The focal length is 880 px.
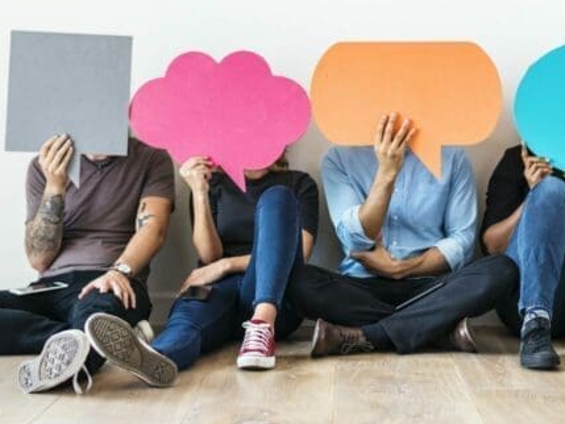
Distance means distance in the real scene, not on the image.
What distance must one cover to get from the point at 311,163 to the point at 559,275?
0.85m

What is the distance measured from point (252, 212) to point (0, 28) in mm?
932

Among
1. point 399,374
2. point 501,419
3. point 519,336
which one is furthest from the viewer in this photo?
point 519,336

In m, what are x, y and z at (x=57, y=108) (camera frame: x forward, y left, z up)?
(2.21, 0.56, 0.26)

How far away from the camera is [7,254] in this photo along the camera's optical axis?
104 inches

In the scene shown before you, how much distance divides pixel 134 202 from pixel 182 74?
1.21 ft

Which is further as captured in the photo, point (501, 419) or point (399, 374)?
point (399, 374)

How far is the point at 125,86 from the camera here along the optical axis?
2213 mm

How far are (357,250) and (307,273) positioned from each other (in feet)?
0.61

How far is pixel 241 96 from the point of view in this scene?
2.27m

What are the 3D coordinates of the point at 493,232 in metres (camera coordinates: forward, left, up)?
(2.33, -0.56, -0.05)

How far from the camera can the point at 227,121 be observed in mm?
2249

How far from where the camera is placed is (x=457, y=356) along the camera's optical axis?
213 centimetres

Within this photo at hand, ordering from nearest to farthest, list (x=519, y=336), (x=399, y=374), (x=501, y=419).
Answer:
1. (x=501, y=419)
2. (x=399, y=374)
3. (x=519, y=336)

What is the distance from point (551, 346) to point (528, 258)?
21 centimetres

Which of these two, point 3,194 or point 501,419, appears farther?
point 3,194

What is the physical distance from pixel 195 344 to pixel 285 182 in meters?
0.57

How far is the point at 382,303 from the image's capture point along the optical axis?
222 cm

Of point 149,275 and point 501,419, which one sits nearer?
point 501,419

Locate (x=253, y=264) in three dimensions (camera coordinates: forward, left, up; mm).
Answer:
(2150, 70, -126)

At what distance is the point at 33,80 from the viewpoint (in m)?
2.22

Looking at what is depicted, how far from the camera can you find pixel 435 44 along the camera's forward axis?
2.22 meters

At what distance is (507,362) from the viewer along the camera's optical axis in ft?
6.76
